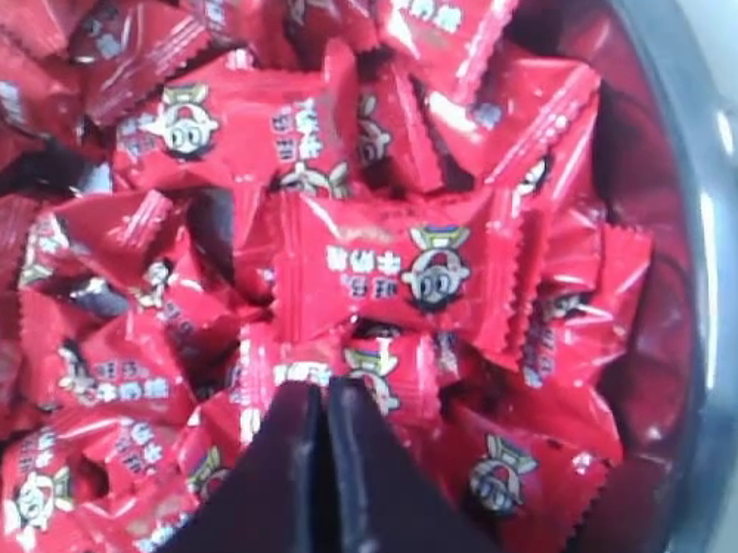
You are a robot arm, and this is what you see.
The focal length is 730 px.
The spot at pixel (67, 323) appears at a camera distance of 15 centimeters.
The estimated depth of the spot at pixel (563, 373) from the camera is 14 centimeters.
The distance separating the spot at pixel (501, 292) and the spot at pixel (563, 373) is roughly 2 centimeters.
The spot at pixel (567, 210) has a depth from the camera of 14 centimeters.
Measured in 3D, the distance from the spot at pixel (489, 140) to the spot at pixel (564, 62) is 2 centimeters.
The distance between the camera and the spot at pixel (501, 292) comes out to 14 centimeters.
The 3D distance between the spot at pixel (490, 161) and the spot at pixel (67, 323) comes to 9 centimeters.
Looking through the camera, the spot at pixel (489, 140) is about 14 centimeters away.
